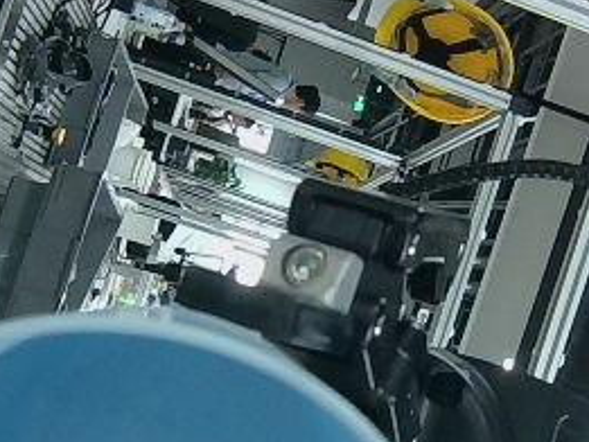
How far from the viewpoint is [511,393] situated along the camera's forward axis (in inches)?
12.63

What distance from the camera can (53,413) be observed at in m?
0.166

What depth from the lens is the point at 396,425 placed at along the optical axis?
0.741ft

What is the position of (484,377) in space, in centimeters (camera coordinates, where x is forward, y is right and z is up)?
(31.9, 5.9, -4.8)

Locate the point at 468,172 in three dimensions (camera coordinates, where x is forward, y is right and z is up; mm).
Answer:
(358, 59, 16)

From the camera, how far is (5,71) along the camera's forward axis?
2.008 metres

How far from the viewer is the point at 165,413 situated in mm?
171

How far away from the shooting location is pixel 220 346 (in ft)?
0.425

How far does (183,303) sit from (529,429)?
173mm

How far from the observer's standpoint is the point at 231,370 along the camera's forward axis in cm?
16.6

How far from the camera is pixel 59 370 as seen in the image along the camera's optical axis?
16.3 cm

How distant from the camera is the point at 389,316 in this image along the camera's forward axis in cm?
23.4

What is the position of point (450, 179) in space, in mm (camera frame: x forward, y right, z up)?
(363, 54, 14)
